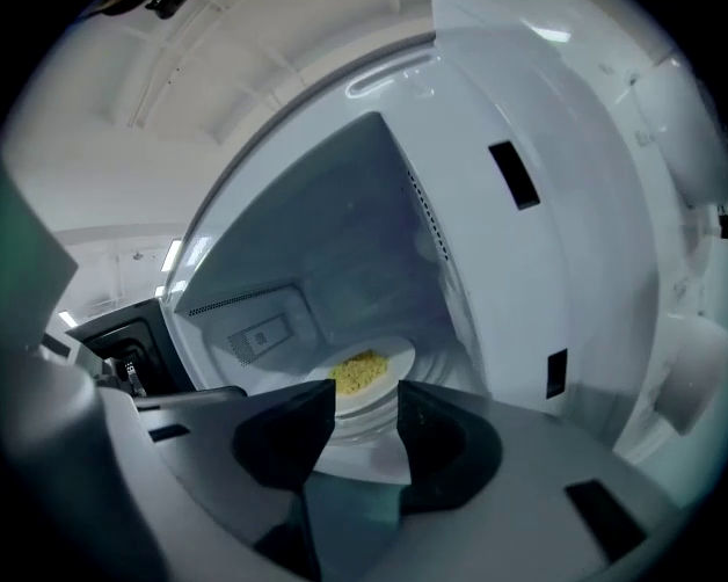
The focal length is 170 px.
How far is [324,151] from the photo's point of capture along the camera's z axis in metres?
0.062

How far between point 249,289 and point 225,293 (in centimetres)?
4.9

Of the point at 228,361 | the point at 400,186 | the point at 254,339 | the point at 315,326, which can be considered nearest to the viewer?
the point at 400,186

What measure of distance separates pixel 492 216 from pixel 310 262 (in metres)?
0.312

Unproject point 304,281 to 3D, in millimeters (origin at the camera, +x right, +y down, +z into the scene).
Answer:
(-137, -23, 389)

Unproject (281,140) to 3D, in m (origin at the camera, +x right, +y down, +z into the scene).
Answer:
(-0.038, -0.069, 0.061)

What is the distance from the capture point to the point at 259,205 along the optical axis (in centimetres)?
7.9

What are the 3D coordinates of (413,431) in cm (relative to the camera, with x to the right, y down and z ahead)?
(2.6, 7.3, 7.4)

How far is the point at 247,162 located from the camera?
6.9cm

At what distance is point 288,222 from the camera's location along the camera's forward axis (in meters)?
0.116

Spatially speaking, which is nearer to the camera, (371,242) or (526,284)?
(526,284)

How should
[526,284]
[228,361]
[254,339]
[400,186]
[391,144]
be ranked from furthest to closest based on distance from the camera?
[254,339] > [228,361] > [400,186] > [391,144] > [526,284]

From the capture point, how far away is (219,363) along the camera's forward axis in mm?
195

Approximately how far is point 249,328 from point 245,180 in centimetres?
27.7

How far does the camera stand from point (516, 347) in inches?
1.97

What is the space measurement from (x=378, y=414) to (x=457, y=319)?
10.9cm

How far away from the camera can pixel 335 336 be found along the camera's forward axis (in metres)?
0.405

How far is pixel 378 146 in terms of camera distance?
0.221 ft

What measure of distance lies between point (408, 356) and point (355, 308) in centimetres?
20.6

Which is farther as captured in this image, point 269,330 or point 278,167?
point 269,330

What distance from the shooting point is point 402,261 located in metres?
0.324

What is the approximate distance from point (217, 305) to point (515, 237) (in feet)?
1.018

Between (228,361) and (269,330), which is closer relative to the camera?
(228,361)
